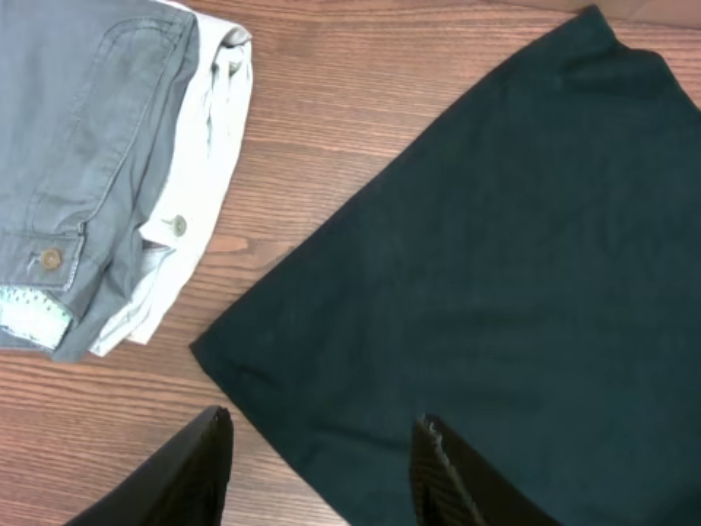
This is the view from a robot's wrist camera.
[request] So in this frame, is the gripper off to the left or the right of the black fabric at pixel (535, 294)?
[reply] left
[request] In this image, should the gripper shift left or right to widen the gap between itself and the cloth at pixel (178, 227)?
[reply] right
